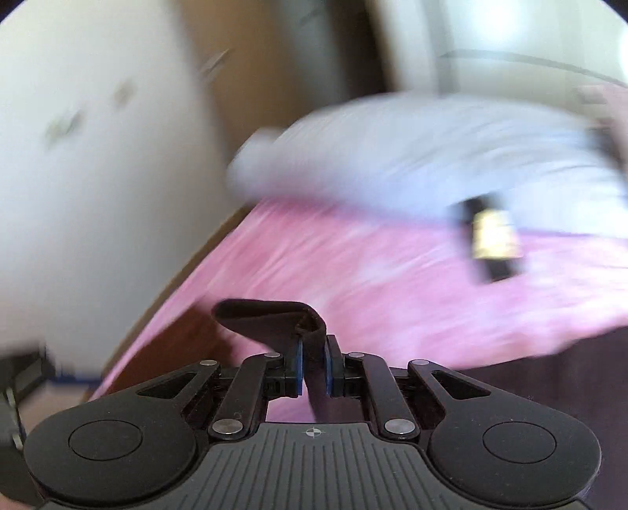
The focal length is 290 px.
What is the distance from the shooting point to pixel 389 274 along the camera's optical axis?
1.377 ft

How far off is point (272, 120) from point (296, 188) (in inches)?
62.78

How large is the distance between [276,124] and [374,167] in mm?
1719

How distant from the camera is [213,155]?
1566 millimetres

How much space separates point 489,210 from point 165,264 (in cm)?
141.3

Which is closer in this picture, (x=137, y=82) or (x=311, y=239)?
(x=311, y=239)

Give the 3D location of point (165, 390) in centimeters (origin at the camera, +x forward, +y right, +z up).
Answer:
(7.3, -4.2, -3.6)

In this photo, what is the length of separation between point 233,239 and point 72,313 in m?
0.965

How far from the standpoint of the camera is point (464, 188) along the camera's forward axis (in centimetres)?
45.8

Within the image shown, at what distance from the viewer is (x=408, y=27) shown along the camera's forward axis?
48.72 inches

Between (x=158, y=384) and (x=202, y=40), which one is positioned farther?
(x=202, y=40)

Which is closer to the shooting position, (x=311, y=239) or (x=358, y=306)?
(x=358, y=306)

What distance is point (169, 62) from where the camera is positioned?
112.3 centimetres

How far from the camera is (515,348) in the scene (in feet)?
0.920

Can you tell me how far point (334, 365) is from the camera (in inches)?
3.82

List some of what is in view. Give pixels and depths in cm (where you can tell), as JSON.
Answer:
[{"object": "yellow label", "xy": [492, 239], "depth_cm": 40.2}, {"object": "dark garment", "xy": [275, 323]}]

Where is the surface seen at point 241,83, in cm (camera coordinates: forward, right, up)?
(157.4, -43.8, 120.0)

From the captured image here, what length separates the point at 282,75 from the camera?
6.224ft
